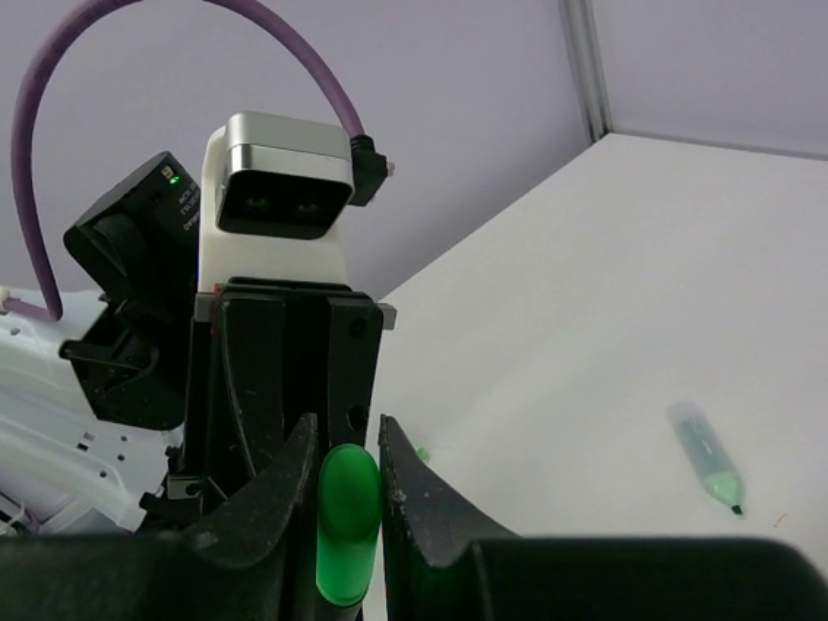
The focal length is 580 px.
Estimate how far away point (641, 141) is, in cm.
80.7
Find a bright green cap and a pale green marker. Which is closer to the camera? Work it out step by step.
Bright green cap: pixel (348, 486), depth: about 12.5 cm
Pale green marker: pixel (713, 465), depth: about 42.5 cm
Depths: 12.5 < 42.5
Closer to the camera: bright green cap
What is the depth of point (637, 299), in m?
0.590
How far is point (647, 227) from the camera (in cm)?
66.7
